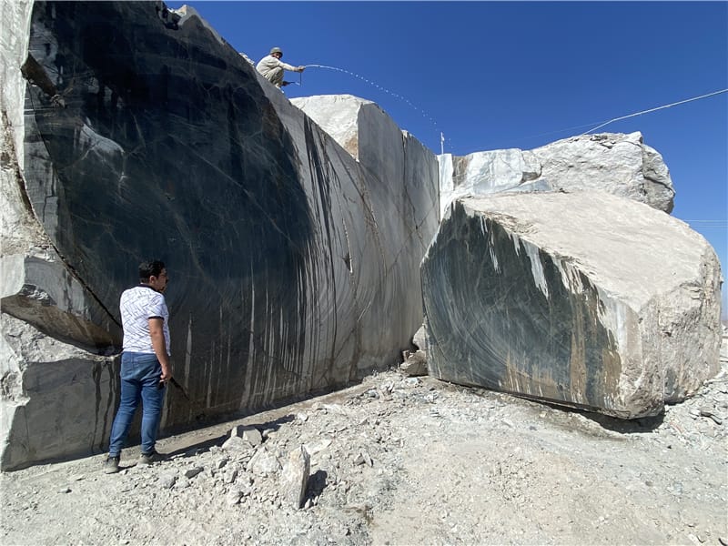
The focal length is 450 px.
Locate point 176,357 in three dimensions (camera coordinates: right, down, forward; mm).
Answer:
(-959, 432, 2295)

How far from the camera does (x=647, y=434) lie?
2.32m

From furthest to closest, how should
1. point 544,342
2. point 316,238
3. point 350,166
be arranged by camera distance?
point 350,166 → point 316,238 → point 544,342

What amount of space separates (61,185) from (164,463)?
1.30 metres

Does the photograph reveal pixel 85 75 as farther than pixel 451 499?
Yes

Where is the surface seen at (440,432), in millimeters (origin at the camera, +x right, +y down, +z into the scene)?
(423, 878, 2461)

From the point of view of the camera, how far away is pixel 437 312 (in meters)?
3.63

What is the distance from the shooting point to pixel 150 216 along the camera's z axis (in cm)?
226

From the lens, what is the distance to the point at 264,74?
4.70 m

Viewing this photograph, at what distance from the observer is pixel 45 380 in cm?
183

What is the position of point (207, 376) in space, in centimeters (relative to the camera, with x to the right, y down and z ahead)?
(-86, 57, 246)

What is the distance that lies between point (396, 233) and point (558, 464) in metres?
3.42

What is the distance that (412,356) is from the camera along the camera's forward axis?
14.6 feet

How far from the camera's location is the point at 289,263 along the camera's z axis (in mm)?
3031

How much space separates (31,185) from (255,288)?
1206 mm

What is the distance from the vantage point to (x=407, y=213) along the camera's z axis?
5547 mm

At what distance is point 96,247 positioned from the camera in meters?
2.06

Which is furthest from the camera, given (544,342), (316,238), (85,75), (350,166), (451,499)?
(350,166)

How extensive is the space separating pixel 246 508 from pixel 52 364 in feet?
3.33

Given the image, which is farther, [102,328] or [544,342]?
[544,342]

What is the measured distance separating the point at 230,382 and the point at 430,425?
1187 millimetres

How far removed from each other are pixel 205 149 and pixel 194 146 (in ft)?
0.22
